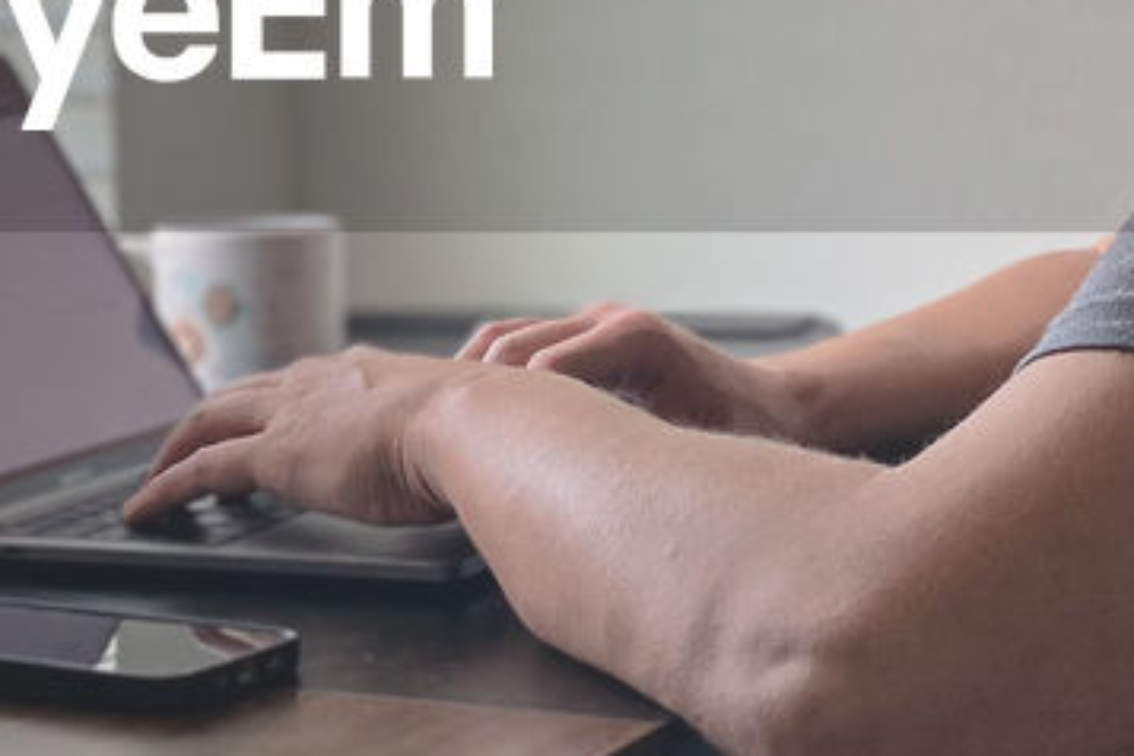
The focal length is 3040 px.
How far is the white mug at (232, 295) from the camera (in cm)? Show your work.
Opposite edges: (152, 300), (345, 300)
Physical size ≈ 11.3 cm
Size in the image = 345 - 152 = 193 px
Distance from the camera = focal length · physical size / size in the image = 3040 · 11.3 / 193 = 178.0 cm
